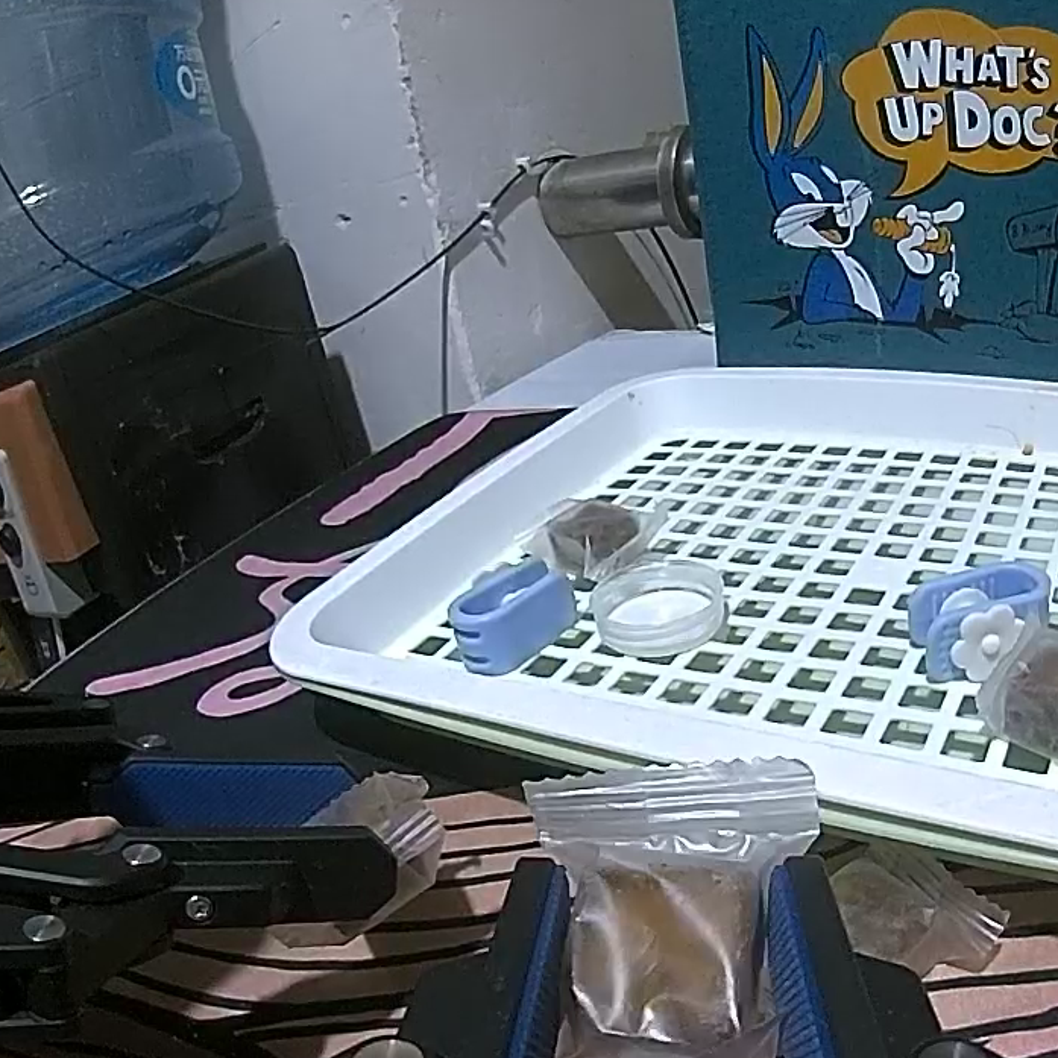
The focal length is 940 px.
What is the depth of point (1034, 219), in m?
0.41
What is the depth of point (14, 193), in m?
0.38
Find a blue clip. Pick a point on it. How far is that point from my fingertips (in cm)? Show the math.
Where the fingertips would meet: at (668, 902), depth ≈ 12.9 cm
Blue clip: at (515, 609), depth ≈ 27.3 cm
Ahead = object depth - fingertip depth = 27.3 - 12.9 = 14.4 cm
Right of the fingertips ≈ -4.4 cm
Down from the fingertips ≈ -4.7 cm
Distance = sqrt(ahead^2 + right^2 + down^2) = sqrt(14.4^2 + (-4.4)^2 + (-4.7)^2) = 15.8 cm
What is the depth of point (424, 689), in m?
0.23
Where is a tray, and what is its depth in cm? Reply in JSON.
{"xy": [826, 494], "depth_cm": 34.9}
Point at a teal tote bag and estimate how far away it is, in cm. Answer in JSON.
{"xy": [920, 69], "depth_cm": 40.7}
